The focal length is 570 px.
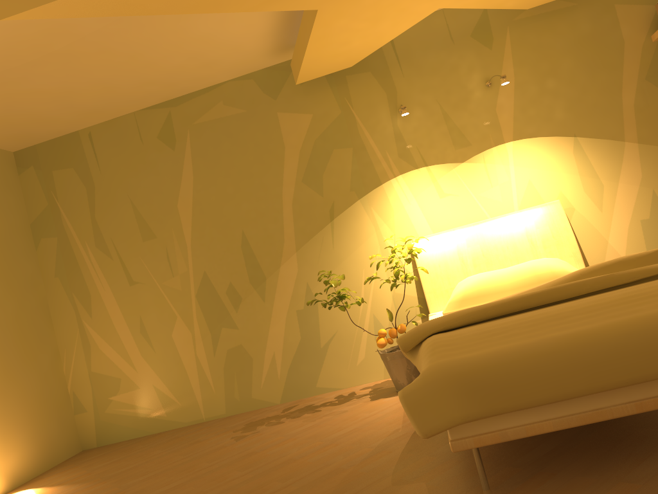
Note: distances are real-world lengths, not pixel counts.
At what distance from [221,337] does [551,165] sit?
2.63 meters

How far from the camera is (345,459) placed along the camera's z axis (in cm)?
245

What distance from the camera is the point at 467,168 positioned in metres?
3.94

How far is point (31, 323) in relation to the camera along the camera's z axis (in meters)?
4.20

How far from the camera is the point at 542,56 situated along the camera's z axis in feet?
12.7

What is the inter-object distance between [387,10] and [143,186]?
2.24 metres

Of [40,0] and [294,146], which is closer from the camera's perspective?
[40,0]

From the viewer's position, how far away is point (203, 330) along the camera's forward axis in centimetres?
423

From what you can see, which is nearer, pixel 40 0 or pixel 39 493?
pixel 40 0

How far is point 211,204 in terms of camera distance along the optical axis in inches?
167

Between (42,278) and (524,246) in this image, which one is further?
(42,278)

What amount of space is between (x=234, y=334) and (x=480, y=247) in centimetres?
186

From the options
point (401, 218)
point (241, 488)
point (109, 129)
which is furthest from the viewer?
point (109, 129)

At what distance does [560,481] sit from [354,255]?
98.4 inches

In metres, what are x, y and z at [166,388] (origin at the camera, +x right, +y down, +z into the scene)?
(-1.22, 1.06, 4.27)

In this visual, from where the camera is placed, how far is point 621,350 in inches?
61.5

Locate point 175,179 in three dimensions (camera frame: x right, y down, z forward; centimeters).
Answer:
(-115, -51, 429)

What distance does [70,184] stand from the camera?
14.6 ft

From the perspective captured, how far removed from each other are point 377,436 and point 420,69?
255 centimetres

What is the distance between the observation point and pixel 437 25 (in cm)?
400

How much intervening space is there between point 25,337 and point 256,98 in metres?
2.40

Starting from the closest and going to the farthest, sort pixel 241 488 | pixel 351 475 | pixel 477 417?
pixel 477 417, pixel 351 475, pixel 241 488

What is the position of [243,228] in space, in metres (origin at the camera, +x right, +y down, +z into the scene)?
(-0.63, -0.14, 4.20)
